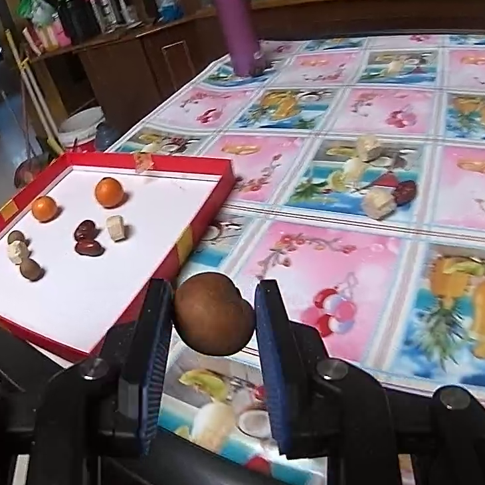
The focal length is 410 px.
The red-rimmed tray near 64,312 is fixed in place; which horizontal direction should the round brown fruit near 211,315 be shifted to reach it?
left
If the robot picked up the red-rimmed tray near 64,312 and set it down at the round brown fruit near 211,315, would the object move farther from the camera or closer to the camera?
closer
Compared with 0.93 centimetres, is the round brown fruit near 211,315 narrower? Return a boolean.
false
